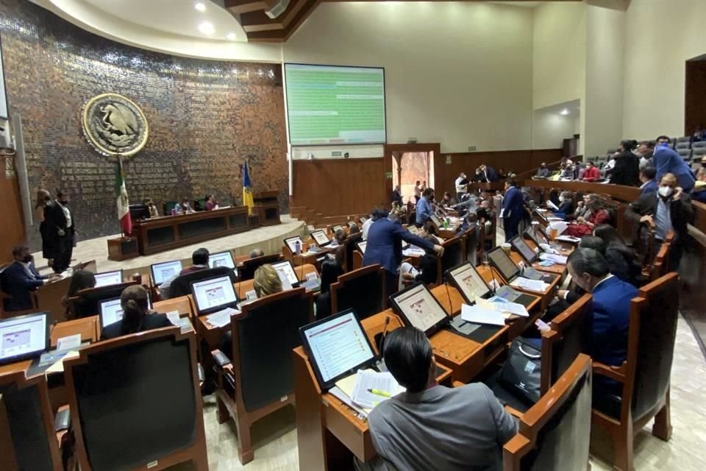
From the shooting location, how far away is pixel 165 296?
13.2 ft

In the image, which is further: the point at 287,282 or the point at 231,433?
the point at 287,282

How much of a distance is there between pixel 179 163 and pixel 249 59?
3762 millimetres

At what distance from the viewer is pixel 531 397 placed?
6.64ft

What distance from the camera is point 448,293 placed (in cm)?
297

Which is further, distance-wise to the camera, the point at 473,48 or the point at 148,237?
the point at 473,48

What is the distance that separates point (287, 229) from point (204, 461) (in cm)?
845

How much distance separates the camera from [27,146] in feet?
24.0

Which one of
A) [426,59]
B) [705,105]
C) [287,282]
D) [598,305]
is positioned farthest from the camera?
[426,59]

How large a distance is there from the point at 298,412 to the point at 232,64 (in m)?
12.0

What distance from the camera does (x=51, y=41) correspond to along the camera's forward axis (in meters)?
8.02

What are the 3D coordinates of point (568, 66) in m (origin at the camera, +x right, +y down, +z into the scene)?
(6.99, -5.48, 12.76)

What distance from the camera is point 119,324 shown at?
8.00 ft

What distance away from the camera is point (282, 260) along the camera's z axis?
171 inches

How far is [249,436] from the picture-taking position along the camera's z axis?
2506 millimetres

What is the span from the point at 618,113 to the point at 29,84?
15.2 m

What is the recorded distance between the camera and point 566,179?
10484mm

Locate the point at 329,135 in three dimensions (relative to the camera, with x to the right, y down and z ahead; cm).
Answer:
(-74, -320, 1262)

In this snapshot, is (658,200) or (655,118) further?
(655,118)

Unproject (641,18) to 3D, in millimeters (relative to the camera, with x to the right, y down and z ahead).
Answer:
(8059, -6067, 10961)

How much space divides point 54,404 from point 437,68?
46.7 ft

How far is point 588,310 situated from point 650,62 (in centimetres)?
1224

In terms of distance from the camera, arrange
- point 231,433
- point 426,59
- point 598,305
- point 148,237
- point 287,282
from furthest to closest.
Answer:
1. point 426,59
2. point 148,237
3. point 287,282
4. point 231,433
5. point 598,305
